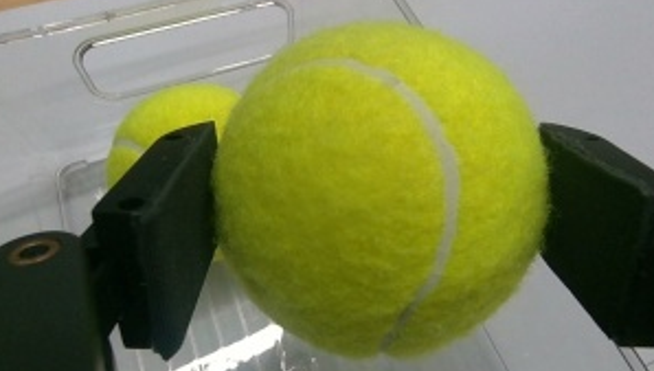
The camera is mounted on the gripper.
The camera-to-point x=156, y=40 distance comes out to 266 millimeters.
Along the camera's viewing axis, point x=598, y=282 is 86 millimeters out.
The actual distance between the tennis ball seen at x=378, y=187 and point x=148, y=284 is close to 41 millimeters.
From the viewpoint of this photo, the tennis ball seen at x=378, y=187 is 80 millimeters away.
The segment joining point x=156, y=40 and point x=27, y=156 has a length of 90 millimeters.
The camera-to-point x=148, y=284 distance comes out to 79 millimeters.
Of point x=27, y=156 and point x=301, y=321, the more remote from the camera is point x=27, y=156.
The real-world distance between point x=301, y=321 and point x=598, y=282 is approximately 57 millimeters.
